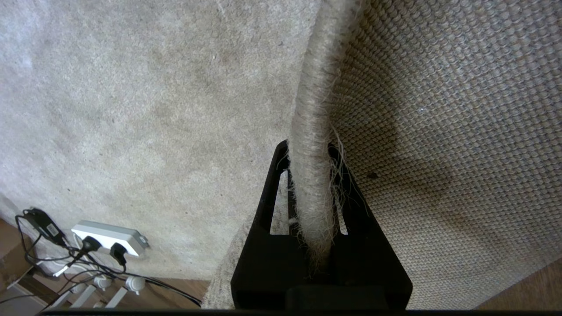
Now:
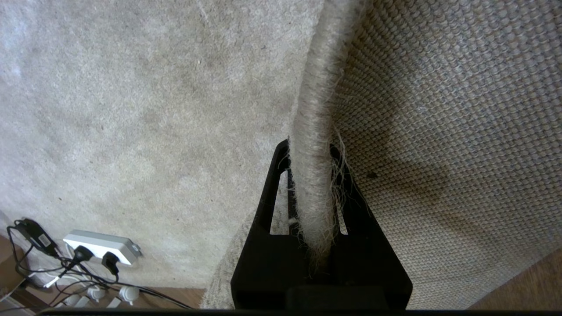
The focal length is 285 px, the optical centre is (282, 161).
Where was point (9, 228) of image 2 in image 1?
[18, 217]
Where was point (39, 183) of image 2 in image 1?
[48, 174]
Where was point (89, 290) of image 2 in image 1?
[96, 279]
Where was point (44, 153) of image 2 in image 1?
[54, 144]
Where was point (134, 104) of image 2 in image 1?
[146, 98]
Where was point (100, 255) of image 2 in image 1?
[108, 246]
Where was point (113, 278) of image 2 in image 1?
[120, 268]
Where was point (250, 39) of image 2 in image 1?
[267, 35]
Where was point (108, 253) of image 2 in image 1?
[116, 243]
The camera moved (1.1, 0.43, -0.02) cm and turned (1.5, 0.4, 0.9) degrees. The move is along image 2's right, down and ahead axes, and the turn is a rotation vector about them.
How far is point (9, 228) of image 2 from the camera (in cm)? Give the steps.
Match in image 1: (18, 217)
Lens distortion: too large to triangulate
Depth: about 77.4 cm
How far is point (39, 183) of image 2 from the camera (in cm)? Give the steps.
Match in image 1: (48, 174)
Lens distortion: small
With the camera's turn undone = (48, 174) rotated by (-1.5, -0.4, -0.9) degrees = (45, 185)
Shift in x = 45 - 39 = 6 px, too small to triangulate
Depth: about 55.3 cm
